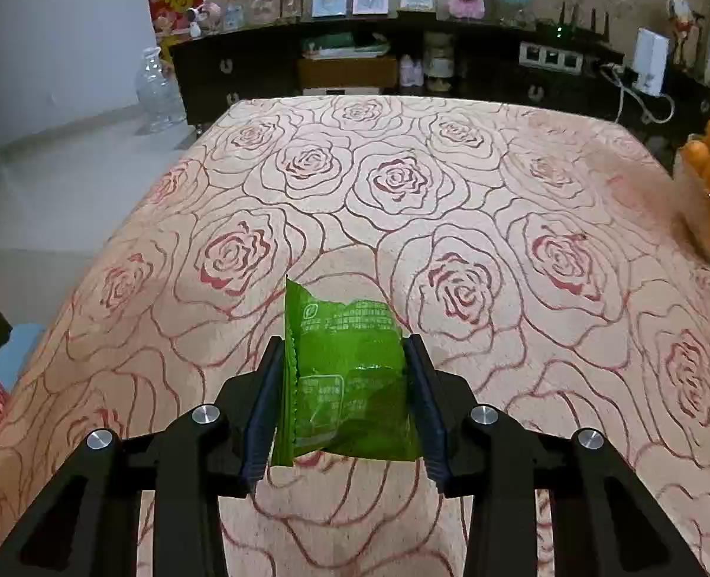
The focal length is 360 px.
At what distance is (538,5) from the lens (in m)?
1.063

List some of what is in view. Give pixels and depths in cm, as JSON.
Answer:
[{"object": "green snack wrapper", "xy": [343, 379], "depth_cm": 10.2}, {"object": "rose-patterned tablecloth", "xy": [467, 237], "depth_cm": 27.4}]

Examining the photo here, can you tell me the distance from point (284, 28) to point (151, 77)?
0.835m

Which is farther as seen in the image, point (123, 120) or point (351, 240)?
point (123, 120)

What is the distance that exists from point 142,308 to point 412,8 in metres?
1.235

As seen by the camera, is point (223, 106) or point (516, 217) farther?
point (223, 106)

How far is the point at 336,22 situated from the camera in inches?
38.67

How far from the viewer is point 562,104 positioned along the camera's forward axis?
38.85 inches

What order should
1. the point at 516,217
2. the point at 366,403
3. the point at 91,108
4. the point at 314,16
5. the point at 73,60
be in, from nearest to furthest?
1. the point at 366,403
2. the point at 516,217
3. the point at 314,16
4. the point at 73,60
5. the point at 91,108

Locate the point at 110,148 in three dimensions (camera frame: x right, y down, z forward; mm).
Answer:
(-1275, -706, 1482)

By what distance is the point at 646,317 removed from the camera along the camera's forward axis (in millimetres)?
208

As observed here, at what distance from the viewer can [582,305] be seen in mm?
222

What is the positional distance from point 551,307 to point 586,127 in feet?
1.263

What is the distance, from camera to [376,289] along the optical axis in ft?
0.800

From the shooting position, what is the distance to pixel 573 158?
1.181ft

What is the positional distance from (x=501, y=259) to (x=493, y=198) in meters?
0.079

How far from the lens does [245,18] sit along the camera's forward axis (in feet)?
3.530

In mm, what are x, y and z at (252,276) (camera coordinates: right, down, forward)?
(-74, -8, 256)
